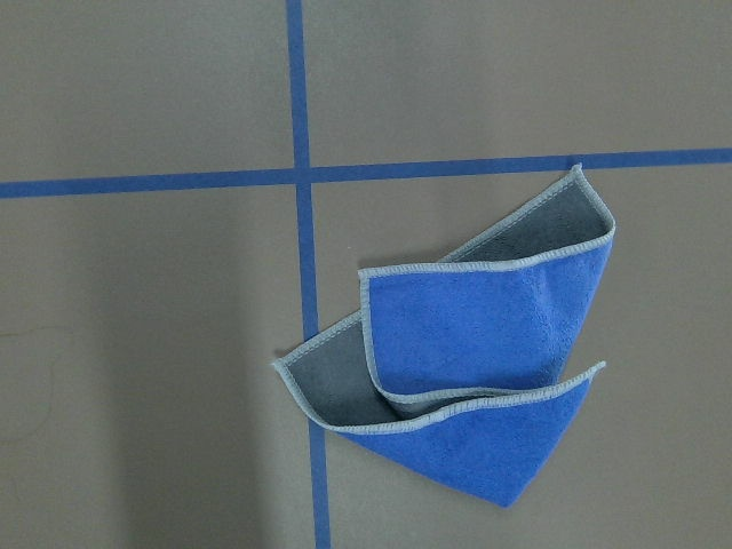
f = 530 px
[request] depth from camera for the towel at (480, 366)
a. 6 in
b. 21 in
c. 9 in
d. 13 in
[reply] d. 13 in
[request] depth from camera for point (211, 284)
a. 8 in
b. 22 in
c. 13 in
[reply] c. 13 in
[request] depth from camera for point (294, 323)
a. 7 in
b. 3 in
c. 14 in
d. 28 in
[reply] c. 14 in
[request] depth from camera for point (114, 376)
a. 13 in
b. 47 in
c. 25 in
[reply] a. 13 in
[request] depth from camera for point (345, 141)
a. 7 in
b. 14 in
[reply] b. 14 in
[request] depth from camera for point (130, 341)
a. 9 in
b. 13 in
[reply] b. 13 in
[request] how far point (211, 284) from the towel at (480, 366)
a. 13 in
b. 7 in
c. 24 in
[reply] b. 7 in
